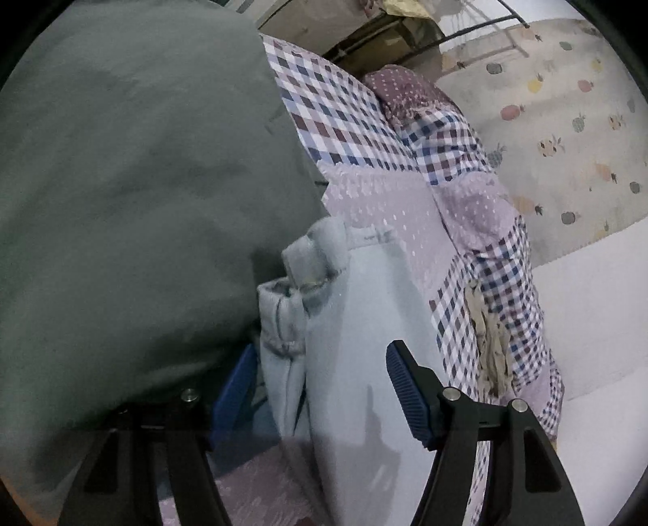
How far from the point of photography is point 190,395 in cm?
6.8

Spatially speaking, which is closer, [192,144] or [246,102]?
[192,144]

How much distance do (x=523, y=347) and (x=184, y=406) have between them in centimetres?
103.6

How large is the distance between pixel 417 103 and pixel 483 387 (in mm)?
827

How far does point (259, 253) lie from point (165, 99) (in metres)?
0.088

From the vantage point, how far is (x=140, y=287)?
0.220 ft

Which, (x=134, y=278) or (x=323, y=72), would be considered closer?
(x=134, y=278)

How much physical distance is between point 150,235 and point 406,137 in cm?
72.0

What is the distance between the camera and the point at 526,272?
671mm

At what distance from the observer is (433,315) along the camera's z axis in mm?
387

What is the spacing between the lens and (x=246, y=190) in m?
0.104

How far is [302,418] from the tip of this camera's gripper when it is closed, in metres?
0.040

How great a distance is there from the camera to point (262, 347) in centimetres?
11.3

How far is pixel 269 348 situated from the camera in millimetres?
111

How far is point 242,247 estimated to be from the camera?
0.329 feet

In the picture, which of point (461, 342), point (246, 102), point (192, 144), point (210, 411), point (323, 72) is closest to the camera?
point (210, 411)

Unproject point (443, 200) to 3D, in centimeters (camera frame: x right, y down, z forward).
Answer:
(35.3, -23.4, 63.1)

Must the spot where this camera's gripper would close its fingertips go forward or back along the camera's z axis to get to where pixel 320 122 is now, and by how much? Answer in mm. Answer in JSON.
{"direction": "forward", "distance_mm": 147}

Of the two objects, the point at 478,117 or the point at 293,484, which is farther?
the point at 478,117

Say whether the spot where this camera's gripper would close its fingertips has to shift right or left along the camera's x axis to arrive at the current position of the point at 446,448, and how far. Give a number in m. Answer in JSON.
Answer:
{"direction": "right", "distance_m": 0.034}

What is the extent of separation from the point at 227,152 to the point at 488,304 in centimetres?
87.6

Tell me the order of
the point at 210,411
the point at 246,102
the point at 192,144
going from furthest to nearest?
the point at 246,102, the point at 192,144, the point at 210,411

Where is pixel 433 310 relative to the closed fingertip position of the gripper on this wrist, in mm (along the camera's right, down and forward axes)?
(191, 13, 260)

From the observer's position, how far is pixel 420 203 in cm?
50.3

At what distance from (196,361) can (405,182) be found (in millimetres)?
503

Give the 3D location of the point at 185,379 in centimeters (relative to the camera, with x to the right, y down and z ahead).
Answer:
(-5.2, 3.8, 8.1)

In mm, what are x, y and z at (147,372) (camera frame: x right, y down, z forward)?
(-59, 31, 67)
